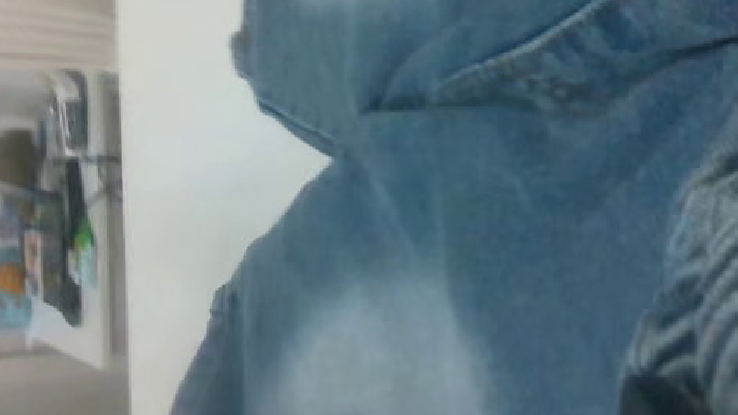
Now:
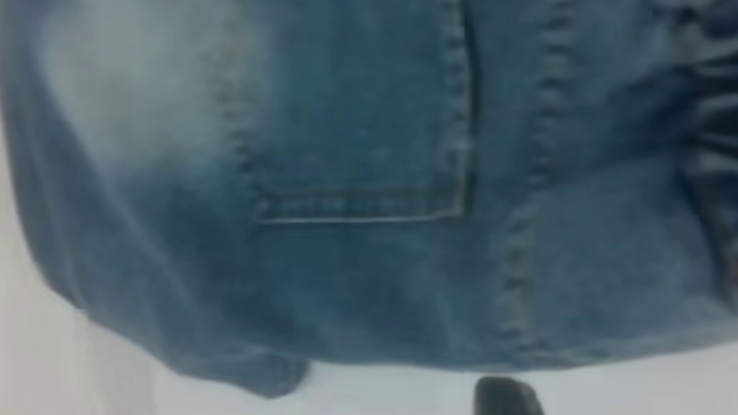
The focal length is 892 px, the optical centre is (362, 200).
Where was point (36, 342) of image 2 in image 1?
[206, 177]
